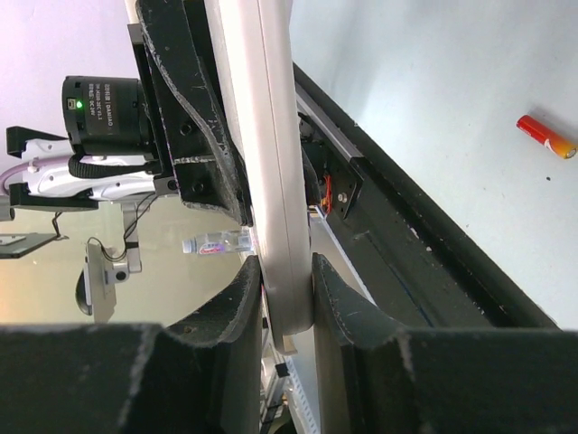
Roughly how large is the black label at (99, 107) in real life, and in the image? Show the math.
Real size ≈ 3.8 cm
Opposite edges: (98, 82), (102, 134)
Apparent size = sqrt((102 - 98)^2 + (134 - 82)^2) = 52 px
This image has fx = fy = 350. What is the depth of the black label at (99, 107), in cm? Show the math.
Depth = focal length * real size / apparent size = 350 * 3.8 / 52 = 25.6 cm
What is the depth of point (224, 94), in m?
0.133
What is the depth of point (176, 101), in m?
0.181
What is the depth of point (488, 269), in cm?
30.4
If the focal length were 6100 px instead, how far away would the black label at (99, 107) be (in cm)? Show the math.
Depth = focal length * real size / apparent size = 6100 * 3.8 / 52 = 445.8 cm
